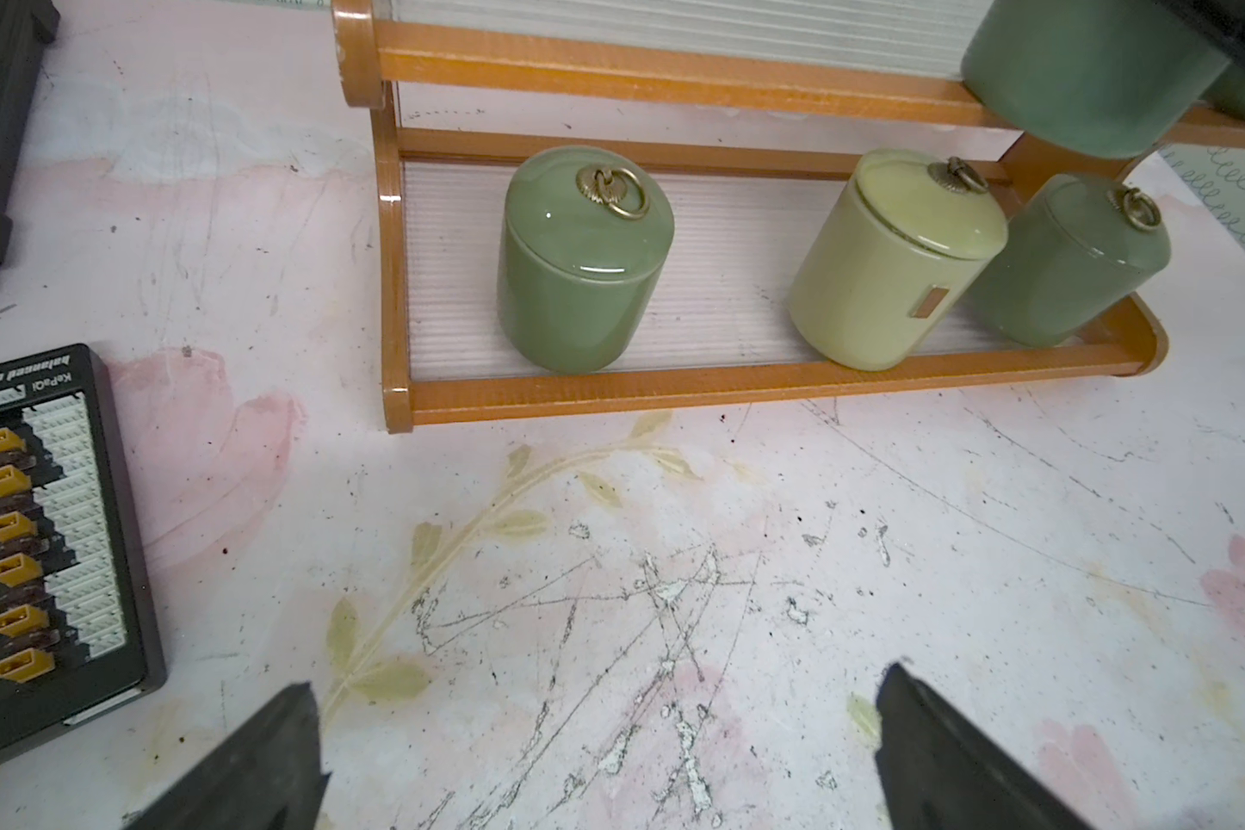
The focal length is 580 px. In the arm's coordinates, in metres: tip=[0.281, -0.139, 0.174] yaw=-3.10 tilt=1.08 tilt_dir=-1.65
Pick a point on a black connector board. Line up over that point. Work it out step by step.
Black connector board: at (21, 612)
Spot straight below the gripper: (519, 770)
Error right in the picture ≈ -0.178 m
Error up in the picture ≈ 0.042 m
Picture right, in the arm's axes = (cos(yaw), sin(yaw)) = (cos(-3.10), sin(-3.10)) = (-0.999, -0.042)
Picture up, in the arm's axes = (-sin(yaw), cos(yaw)) = (0.042, -0.999)
Move = error right × picture right + error up × picture up = -0.178 × (-0.999, -0.042) + 0.042 × (0.042, -0.999) = (0.180, -0.034) m
Goal = tip + move = (0.281, -0.139) + (0.180, -0.034) = (0.461, -0.173) m
Length of the move = √(0.180² + (-0.034)²) = 0.183 m
Lined up already (within 0.02 m)? 0.183 ≥ 0.02, so no
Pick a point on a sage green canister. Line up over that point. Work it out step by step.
Sage green canister: at (589, 211)
Spot straight below the gripper: (519, 770)
Error right in the picture ≈ 0.005 m
Error up in the picture ≈ 0.176 m
Picture right, in the arm's axes = (cos(yaw), sin(yaw)) = (cos(-3.10), sin(-3.10)) = (-0.999, -0.042)
Picture up, in the arm's axes = (-sin(yaw), cos(yaw)) = (0.042, -0.999)
Move = error right × picture right + error up × picture up = 0.005 × (-0.999, -0.042) + 0.176 × (0.042, -0.999) = (0.002, -0.176) m
Goal = tip + move = (0.281, -0.139) + (0.002, -0.176) = (0.283, -0.315) m
Length of the move = √(0.002² + (-0.176)²) = 0.176 m
Lined up already (within 0.02 m)? 0.176 ≥ 0.02, so no
